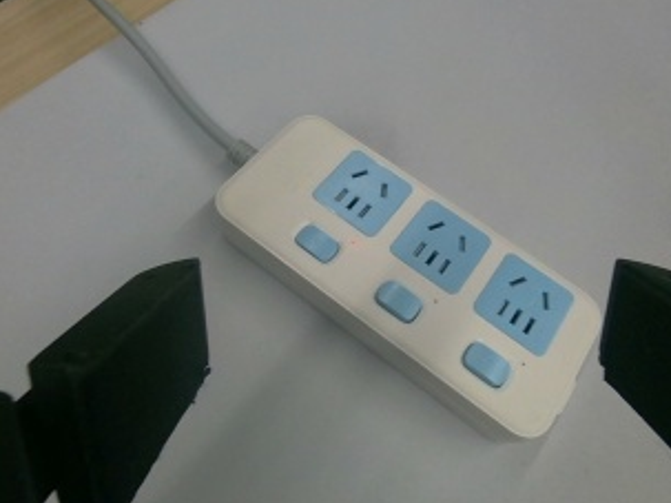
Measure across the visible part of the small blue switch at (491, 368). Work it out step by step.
True span ≈ 1.7 cm
Edge pixels: (468, 351), (506, 379)
Apparent span = √((506 - 468)² + (379 - 351)²) = 47 px
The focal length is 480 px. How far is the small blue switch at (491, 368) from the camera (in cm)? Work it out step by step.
Depth = focal length × true span / apparent span = 480 × 1.7 / 47 = 17.4 cm
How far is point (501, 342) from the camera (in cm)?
19.2
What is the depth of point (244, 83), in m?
0.272
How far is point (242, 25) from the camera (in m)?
0.290
